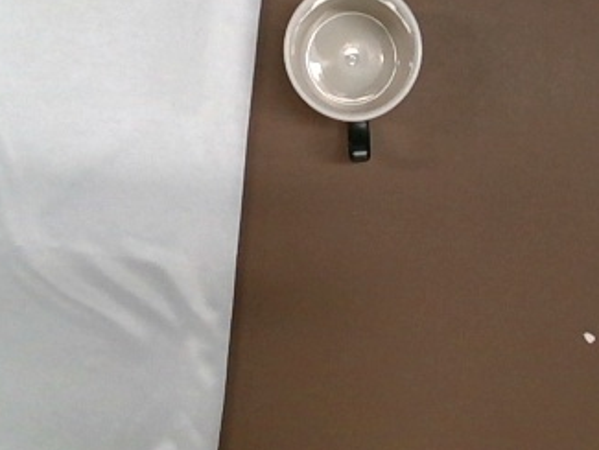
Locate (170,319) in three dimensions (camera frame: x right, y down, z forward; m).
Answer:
(-0.108, 0.080, 0.611)

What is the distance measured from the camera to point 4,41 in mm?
584

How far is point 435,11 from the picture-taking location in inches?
21.91

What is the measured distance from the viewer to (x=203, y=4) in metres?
0.57

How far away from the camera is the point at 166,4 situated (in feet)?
1.87

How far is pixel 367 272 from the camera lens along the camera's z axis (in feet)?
1.95

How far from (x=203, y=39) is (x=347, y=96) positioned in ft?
0.41

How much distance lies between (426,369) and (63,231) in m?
0.33

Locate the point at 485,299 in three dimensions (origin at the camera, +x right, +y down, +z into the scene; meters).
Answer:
(0.156, 0.062, 0.589)

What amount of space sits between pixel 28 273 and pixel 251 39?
0.27 m

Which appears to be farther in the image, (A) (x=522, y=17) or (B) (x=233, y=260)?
(B) (x=233, y=260)

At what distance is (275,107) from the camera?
1.896 ft

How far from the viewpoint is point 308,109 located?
0.58 meters

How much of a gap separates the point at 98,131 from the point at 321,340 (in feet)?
0.83

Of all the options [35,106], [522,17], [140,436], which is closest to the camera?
[522,17]

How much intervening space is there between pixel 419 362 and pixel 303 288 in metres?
0.12

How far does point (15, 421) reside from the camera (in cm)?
63.6

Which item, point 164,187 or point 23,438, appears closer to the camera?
point 164,187

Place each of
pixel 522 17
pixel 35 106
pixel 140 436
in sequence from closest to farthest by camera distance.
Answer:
pixel 522 17 < pixel 35 106 < pixel 140 436

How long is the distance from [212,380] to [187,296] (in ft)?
0.25

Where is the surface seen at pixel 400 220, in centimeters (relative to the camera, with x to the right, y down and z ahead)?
(8.4, -0.4, 58.4)

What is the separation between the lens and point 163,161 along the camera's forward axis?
0.59m
